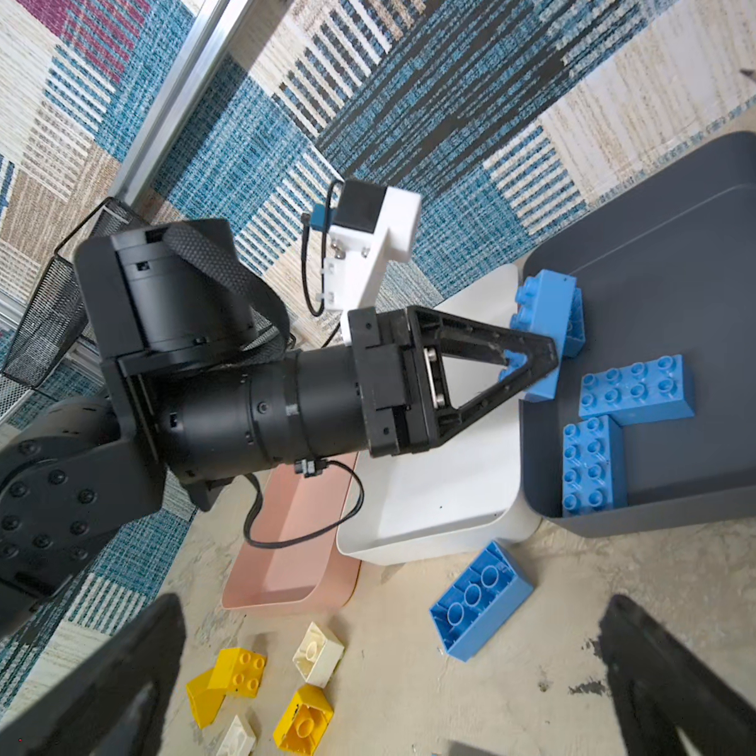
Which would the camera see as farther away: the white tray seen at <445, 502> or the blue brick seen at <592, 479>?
white tray
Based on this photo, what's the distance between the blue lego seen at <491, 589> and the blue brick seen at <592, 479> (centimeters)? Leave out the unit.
9.0
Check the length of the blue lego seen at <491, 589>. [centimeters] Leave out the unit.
6.6
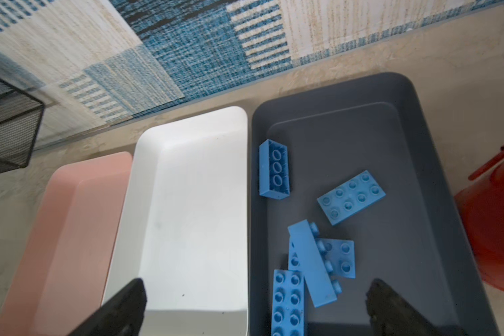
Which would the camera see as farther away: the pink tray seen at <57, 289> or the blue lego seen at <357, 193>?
pink tray
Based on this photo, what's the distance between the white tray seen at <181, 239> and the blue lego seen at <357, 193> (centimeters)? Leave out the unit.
23.0
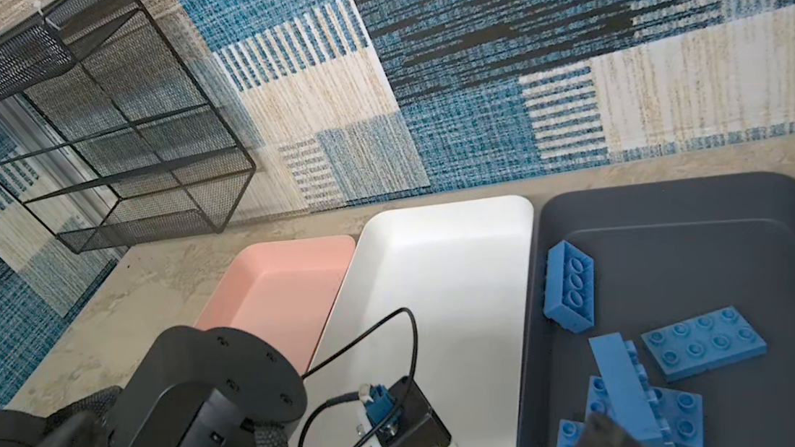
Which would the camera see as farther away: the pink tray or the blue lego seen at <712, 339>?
pink tray
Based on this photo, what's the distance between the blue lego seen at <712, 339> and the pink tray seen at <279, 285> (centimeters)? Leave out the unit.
43.8
